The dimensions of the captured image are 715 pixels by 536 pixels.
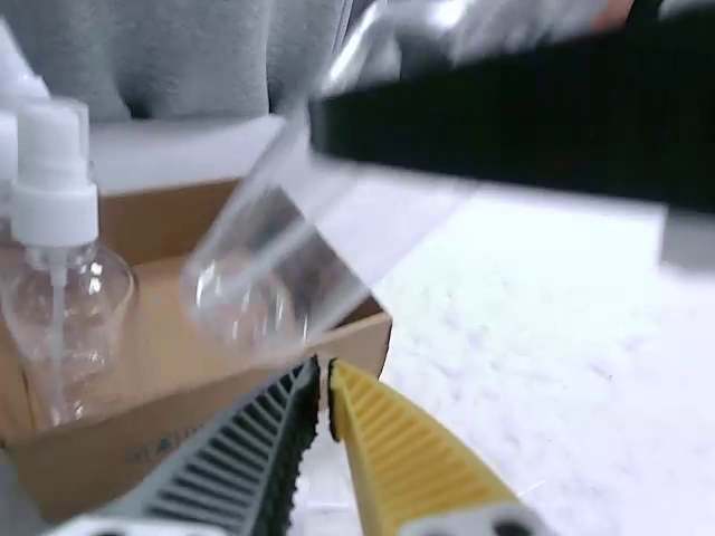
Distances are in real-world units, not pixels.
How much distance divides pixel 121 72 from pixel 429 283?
10.58 inches

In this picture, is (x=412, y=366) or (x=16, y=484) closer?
(x=16, y=484)

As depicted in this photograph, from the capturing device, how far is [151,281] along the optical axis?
0.948ft

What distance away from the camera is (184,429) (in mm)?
197

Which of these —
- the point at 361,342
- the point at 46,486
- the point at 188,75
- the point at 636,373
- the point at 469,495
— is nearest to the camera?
the point at 469,495

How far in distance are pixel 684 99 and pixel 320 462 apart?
0.199 meters

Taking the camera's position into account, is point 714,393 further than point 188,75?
No

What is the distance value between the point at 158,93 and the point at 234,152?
7.0 cm

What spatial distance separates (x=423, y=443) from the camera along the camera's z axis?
9.7 cm

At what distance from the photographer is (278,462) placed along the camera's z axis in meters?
0.092

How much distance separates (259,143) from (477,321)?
0.240m

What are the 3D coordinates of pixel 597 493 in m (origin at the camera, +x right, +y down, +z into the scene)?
(0.103, 0.096, 0.219)

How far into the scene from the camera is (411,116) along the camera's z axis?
0.076 metres

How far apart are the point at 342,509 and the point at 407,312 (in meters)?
0.117

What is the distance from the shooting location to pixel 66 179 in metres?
0.142

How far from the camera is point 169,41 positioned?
35.2 centimetres

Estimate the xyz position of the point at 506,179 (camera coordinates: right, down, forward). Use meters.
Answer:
(0.020, -0.013, 0.069)

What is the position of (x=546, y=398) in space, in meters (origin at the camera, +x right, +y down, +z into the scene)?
(0.094, 0.064, 0.254)

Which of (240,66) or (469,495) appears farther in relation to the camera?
(240,66)

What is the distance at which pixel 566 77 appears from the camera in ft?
0.201

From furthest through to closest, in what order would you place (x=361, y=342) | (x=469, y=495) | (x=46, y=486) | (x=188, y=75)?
(x=188, y=75) > (x=361, y=342) > (x=46, y=486) > (x=469, y=495)

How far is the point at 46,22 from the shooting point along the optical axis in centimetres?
31.5
